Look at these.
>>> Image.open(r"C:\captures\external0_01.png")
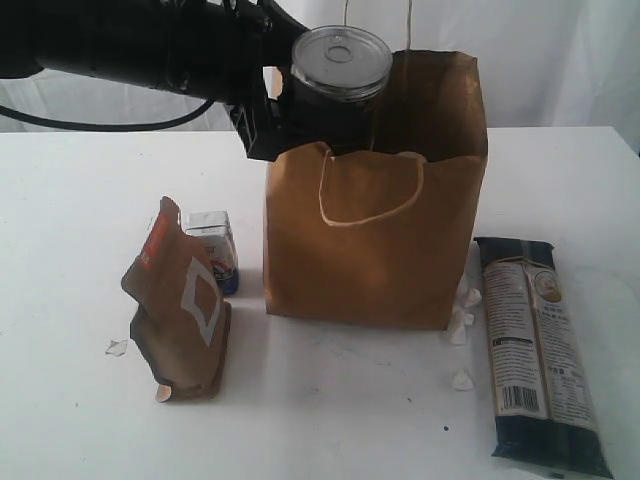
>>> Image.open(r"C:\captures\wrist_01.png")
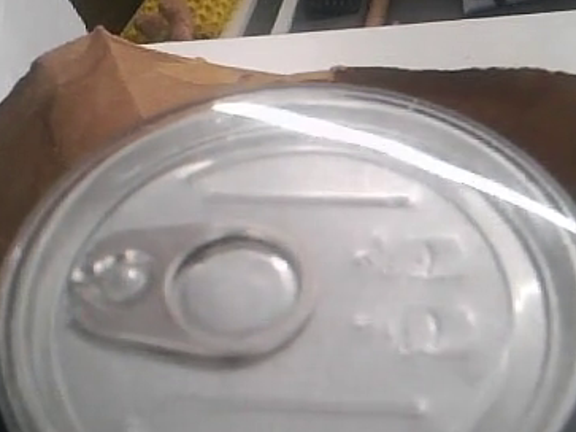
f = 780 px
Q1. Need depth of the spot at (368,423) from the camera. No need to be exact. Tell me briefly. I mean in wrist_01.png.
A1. The spot at (368,423) is at a depth of 82 millimeters.

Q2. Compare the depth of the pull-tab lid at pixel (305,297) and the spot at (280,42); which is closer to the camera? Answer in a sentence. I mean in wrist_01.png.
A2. Comparing the pull-tab lid at pixel (305,297) with the spot at (280,42), the nearer to the camera is the pull-tab lid at pixel (305,297).

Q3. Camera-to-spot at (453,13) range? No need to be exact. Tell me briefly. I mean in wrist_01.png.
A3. The scene depth at the spot at (453,13) is 1774 millimeters.

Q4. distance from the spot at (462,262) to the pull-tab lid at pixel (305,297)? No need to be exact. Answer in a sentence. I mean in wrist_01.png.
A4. As the crow flies, the spot at (462,262) to the pull-tab lid at pixel (305,297) is 19 millimeters.

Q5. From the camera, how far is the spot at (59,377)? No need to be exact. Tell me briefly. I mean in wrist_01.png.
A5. The spot at (59,377) sits 87 millimeters from the camera.

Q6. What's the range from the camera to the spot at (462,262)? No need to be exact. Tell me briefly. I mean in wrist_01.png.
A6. The scene depth at the spot at (462,262) is 92 millimeters.

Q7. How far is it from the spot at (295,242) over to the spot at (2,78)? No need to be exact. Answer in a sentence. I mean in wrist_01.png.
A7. distance from the spot at (295,242) to the spot at (2,78) is roughly 779 millimeters

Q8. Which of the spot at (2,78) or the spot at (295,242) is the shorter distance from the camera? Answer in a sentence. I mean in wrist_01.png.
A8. Between the spot at (2,78) and the spot at (295,242), the one that comes first in depth is the spot at (295,242).

